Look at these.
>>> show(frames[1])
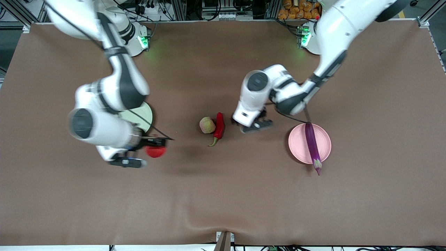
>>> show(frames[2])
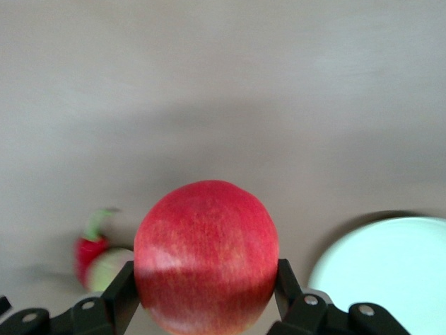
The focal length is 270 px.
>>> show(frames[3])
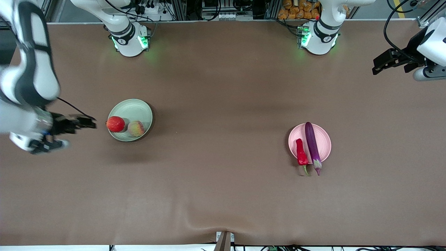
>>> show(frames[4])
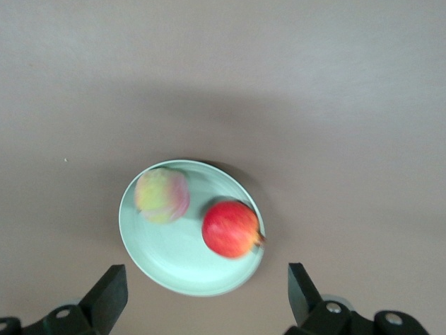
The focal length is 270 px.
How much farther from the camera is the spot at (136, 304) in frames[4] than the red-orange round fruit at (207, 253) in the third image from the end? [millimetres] 397 mm
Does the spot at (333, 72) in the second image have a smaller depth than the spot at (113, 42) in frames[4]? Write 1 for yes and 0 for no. 1
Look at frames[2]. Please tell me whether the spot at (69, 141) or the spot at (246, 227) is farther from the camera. the spot at (69, 141)
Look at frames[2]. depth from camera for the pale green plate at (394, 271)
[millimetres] approx. 355 mm
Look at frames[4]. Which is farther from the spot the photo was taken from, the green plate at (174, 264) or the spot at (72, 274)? the spot at (72, 274)
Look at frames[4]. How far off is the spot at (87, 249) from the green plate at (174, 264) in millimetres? approx. 174 mm
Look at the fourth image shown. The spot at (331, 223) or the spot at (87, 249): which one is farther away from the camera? the spot at (87, 249)
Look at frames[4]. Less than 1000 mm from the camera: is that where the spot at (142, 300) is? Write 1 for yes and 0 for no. 1
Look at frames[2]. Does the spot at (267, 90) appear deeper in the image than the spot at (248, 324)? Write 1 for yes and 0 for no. 1
